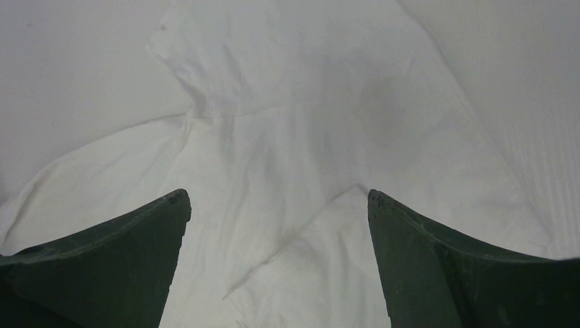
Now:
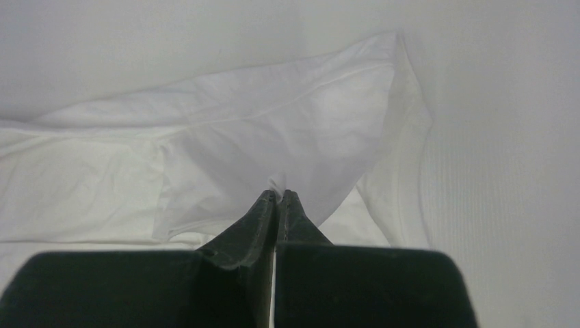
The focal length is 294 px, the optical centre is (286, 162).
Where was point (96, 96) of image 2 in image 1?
hidden
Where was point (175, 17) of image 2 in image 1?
[202, 127]
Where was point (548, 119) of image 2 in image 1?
out of view
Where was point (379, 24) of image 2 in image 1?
[451, 109]
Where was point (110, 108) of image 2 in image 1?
hidden
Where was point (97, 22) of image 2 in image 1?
[129, 141]
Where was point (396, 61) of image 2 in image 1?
[481, 155]
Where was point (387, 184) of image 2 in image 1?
hidden
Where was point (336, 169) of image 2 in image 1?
hidden
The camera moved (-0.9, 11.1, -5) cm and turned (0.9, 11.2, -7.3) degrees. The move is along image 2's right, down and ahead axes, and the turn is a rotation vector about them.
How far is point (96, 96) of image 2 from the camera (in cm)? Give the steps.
Same point in image 1: hidden, so can't triangulate
Depth by eye ≈ 32.1 cm
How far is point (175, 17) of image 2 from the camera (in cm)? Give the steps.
Same point in image 1: (202, 127)
Lens distortion: small
With the camera's turn undone = (202, 127) rotated by (-0.9, -11.2, 7.3) degrees = (141, 114)
Disparity in y = 114 - 17 = 97 px
Pixels from centre = 114 - 162 = -48 px
Depth = (focal length · move down - pixels from centre · move ahead) / disparity = (294 · 11.1 - (-48) · (-5)) / 97 = (3263.4 - 240) / 97 = 3023.4 / 97 = 31.2 cm
